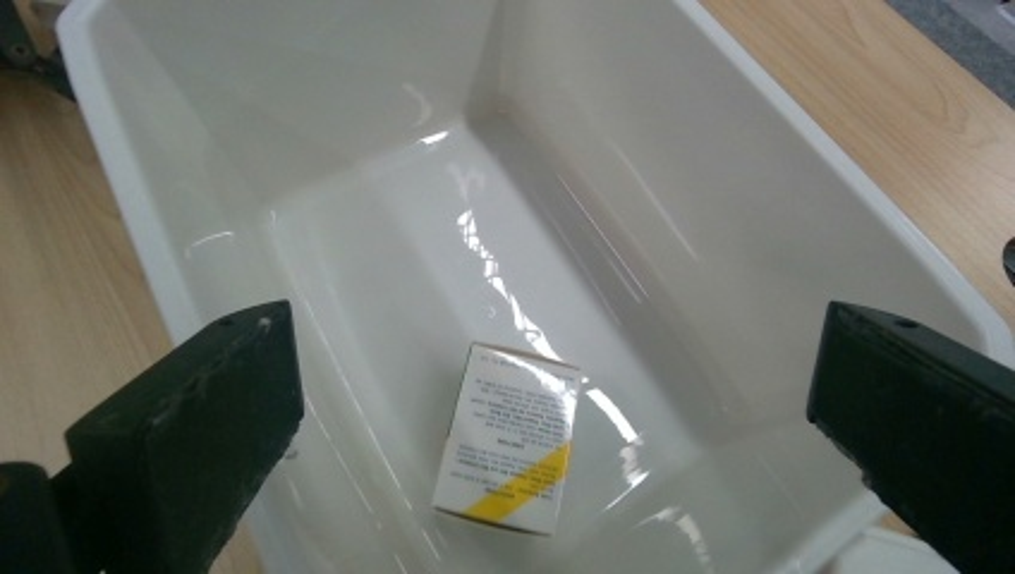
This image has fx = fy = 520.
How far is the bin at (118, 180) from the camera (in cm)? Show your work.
Real span ≈ 22.3 cm
Edges: (149, 286), (970, 286)
Apparent span = 970 - 149 = 821 px
Distance = focal length · real span / apparent span = 520 · 22.3 / 821 = 14.1 cm
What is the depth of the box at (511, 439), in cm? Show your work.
Real span ≈ 6.2 cm
Edges: (490, 525), (533, 355)
Apparent span = √((533 - 490)² + (525 - 355)²) = 175 px
Distance = focal length · real span / apparent span = 520 · 6.2 / 175 = 18.4 cm
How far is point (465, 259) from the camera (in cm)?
27.1
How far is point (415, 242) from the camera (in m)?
0.273
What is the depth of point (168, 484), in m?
0.056
